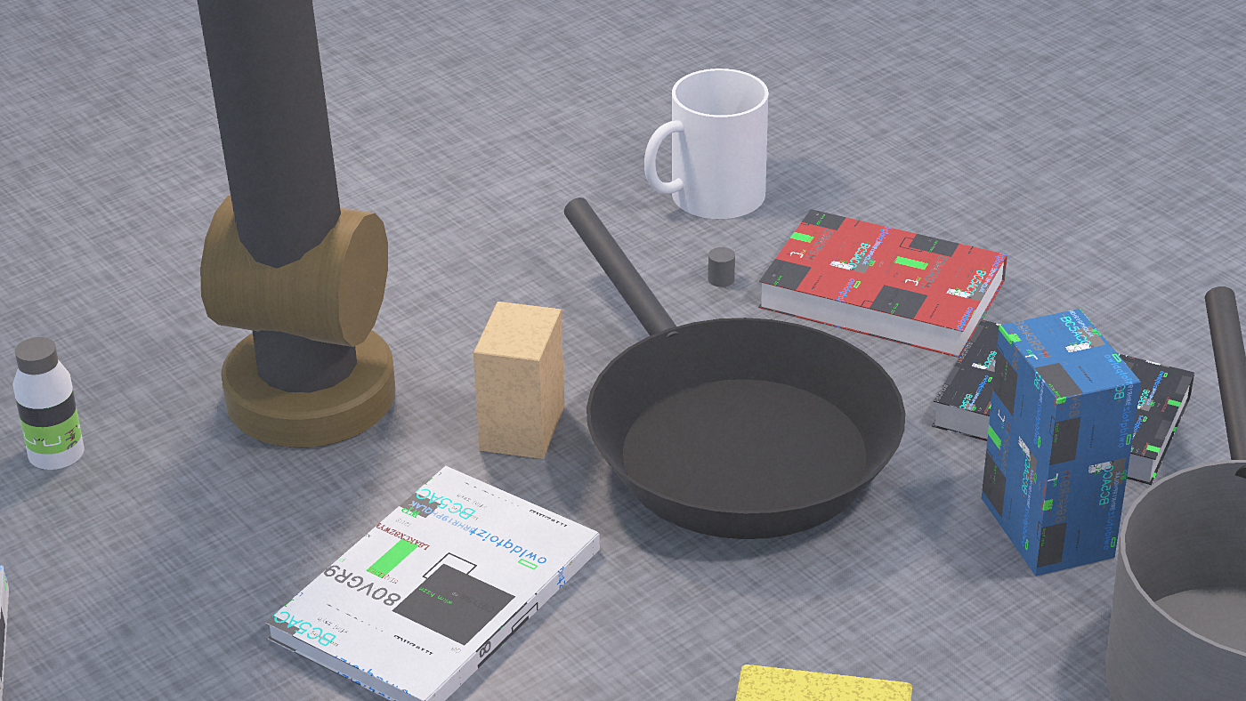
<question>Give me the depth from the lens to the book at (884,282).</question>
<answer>~1.91 metres</answer>
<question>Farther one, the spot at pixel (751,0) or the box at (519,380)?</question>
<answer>the spot at pixel (751,0)</answer>
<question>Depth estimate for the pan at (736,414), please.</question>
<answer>~1.81 metres</answer>
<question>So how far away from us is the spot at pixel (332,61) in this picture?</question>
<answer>~2.27 metres</answer>
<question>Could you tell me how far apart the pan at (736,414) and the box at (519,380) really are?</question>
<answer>~0.19 metres</answer>
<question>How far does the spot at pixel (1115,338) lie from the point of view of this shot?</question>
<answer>~1.89 metres</answer>
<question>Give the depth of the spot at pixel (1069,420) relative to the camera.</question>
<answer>~1.58 metres</answer>
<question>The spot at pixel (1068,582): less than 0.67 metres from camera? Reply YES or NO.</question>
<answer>NO</answer>
